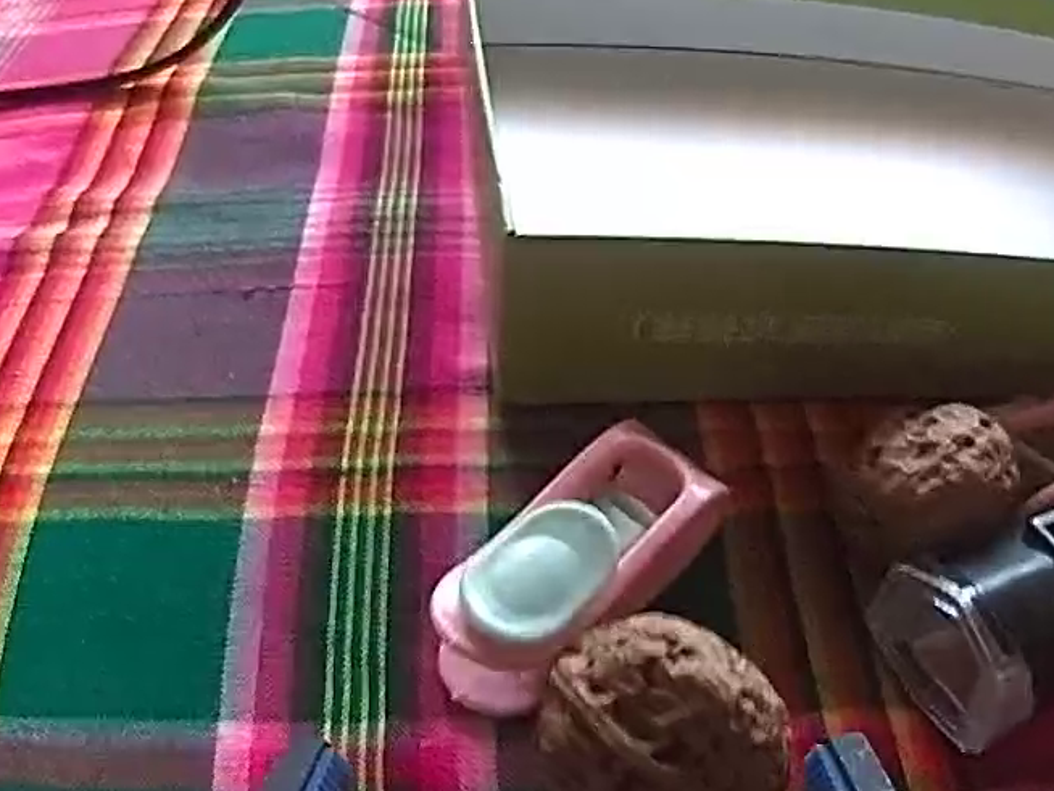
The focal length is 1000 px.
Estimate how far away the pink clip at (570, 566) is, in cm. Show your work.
Physical span ≈ 4.6 cm
Edge pixels: (443, 682), (687, 461)
Span in the image = sqrt((687 - 443)^2 + (682 - 461)^2) = 329 px
Distance from the camera = focal length * physical span / span in the image = 1000 * 4.6 / 329 = 14.0 cm
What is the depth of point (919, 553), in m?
0.137
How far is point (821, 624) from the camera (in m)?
0.148
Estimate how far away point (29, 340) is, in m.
0.173
